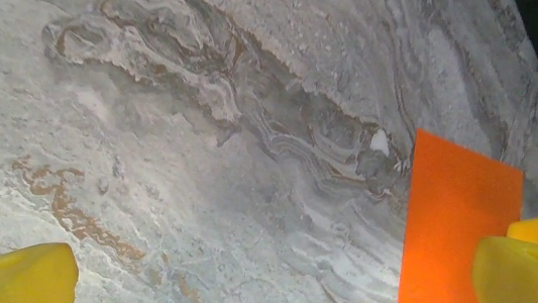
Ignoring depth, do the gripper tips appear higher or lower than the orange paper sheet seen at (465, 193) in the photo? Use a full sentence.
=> In the photo, the gripper tips appear lower than the orange paper sheet seen at (465, 193).
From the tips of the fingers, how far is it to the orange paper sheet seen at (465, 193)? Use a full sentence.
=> The distance separating the orange paper sheet seen at (465, 193) from the fingertips is 0.324 metres.
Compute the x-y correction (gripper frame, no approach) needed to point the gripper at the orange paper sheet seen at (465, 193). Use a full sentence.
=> To center the orange paper sheet seen at (465, 193) on the tool axis, the gripper moves 0.179 metres to the right and 0.149 metres down.
